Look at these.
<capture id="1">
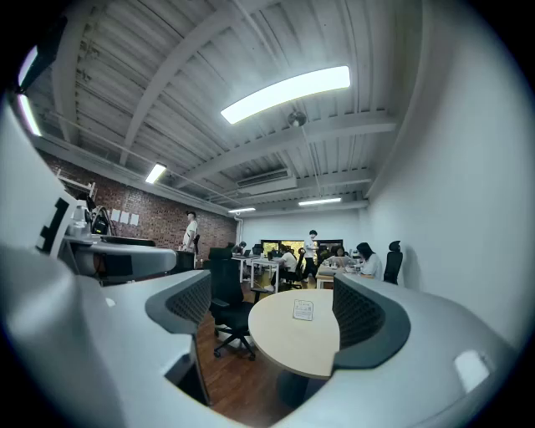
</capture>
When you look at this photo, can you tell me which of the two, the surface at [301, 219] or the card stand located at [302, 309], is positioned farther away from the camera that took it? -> surface at [301, 219]
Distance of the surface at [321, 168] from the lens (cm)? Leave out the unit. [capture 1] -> 275
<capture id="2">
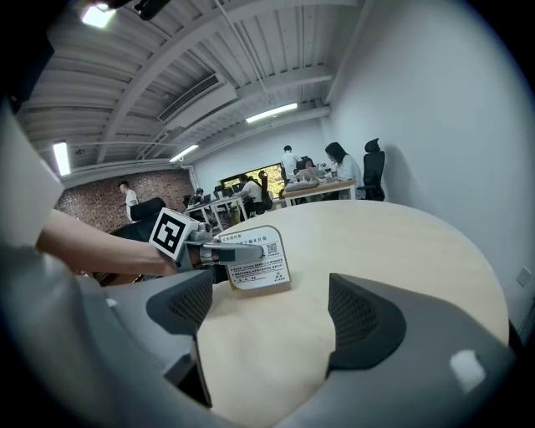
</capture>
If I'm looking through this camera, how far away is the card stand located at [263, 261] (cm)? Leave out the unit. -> 23
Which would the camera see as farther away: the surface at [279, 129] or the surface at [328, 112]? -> surface at [279, 129]
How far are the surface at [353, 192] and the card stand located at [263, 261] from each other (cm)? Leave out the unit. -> 133
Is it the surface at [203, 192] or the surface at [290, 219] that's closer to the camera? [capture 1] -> surface at [203, 192]
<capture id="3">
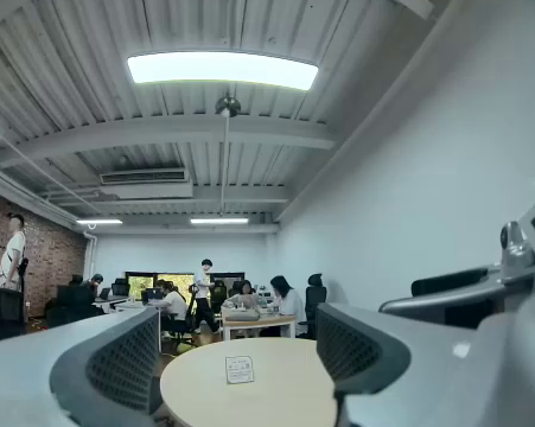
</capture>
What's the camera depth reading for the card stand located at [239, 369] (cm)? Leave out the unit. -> 61
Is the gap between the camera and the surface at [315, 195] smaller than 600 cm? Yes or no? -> yes
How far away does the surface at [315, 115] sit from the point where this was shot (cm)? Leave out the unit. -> 200
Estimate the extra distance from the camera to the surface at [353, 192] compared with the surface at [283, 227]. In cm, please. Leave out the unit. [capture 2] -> 63
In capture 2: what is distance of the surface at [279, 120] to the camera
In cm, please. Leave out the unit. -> 295
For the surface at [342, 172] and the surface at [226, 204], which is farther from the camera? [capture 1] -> surface at [226, 204]
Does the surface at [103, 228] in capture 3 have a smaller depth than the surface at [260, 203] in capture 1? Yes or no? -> yes
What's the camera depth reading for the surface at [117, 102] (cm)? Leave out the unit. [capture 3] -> 131
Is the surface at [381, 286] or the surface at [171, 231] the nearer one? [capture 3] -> surface at [381, 286]
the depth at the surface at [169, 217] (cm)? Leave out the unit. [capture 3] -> 426
